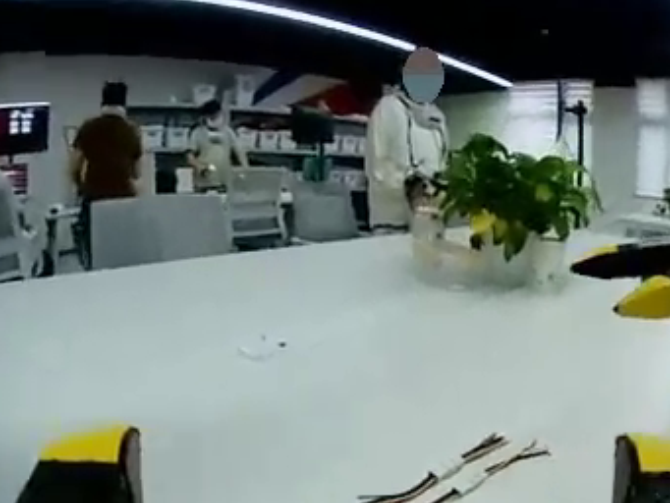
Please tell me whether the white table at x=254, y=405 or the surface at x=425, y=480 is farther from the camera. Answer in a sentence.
Of the white table at x=254, y=405 and the surface at x=425, y=480, the more remote from the camera is the white table at x=254, y=405.

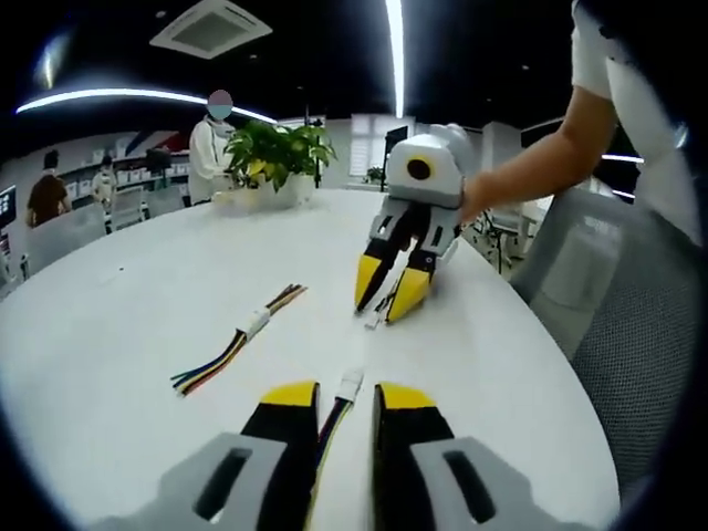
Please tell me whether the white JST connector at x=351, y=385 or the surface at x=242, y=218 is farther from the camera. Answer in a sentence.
Of the white JST connector at x=351, y=385 and the surface at x=242, y=218, the more remote from the camera is the surface at x=242, y=218.

